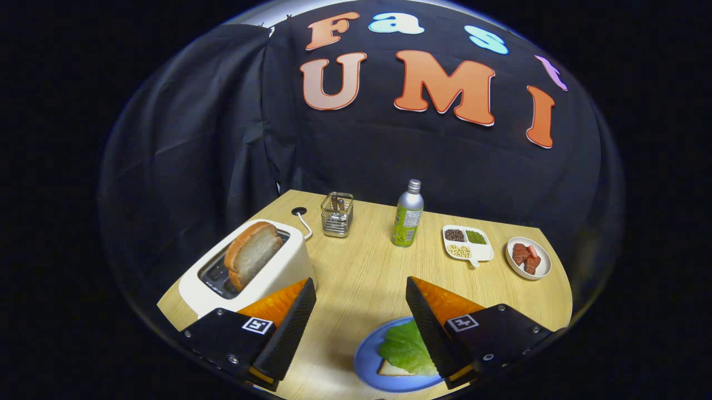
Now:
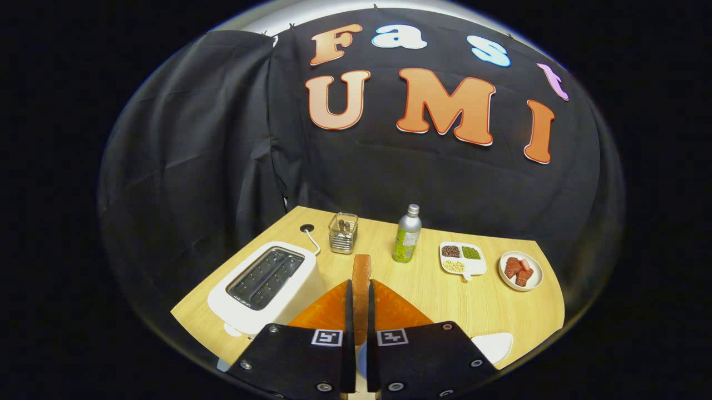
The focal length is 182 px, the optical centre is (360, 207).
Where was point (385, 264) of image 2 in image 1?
[383, 248]
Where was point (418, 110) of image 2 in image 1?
[416, 89]
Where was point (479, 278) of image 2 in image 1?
[487, 264]
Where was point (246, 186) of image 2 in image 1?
[238, 172]
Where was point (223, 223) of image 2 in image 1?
[214, 210]
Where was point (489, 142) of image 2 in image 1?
[491, 122]
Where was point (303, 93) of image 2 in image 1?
[298, 77]
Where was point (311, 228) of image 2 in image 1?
[304, 211]
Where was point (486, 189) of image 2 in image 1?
[489, 171]
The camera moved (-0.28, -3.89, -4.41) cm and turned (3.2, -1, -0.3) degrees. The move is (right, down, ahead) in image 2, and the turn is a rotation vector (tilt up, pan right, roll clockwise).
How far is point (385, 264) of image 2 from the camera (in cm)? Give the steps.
Match in image 1: (383, 248)
Lens distortion: too large to triangulate
Estimated depth: about 49.6 cm
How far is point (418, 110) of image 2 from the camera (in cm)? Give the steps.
Match in image 1: (416, 89)
Lens distortion: too large to triangulate
Estimated depth: about 54.3 cm
